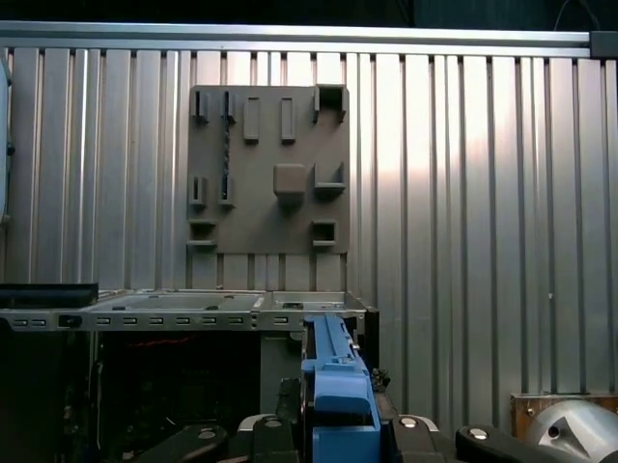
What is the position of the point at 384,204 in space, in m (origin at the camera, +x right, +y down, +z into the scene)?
(0.099, -0.040, 0.500)

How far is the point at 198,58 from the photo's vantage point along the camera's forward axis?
19.70 inches

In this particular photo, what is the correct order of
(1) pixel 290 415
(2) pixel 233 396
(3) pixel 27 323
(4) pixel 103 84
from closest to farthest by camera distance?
(1) pixel 290 415 < (3) pixel 27 323 < (2) pixel 233 396 < (4) pixel 103 84

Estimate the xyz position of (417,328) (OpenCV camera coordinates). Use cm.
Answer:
(14.0, 12.0, 49.3)

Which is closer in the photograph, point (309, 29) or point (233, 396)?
point (233, 396)

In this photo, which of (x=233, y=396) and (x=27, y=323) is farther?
(x=233, y=396)

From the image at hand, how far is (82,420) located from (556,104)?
73.5cm

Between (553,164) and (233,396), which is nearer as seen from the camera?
(233,396)

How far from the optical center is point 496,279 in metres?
0.499

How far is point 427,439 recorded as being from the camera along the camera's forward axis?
0.104 meters

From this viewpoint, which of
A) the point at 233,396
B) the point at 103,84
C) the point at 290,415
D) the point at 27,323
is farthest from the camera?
the point at 103,84

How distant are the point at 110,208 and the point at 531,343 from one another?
576 millimetres

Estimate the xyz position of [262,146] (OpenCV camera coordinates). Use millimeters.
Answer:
(-60, -114, 487)

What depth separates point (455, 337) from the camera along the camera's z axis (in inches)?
19.46

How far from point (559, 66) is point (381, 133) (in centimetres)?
26.4

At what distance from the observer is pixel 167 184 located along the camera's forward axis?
1.615 feet

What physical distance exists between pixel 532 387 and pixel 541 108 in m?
0.372

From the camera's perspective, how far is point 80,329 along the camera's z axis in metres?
0.314

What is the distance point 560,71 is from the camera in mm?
515

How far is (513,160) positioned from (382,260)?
0.222m

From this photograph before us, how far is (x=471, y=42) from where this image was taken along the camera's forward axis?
51.4 cm

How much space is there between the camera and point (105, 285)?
0.484 m

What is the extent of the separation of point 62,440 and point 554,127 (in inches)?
29.36
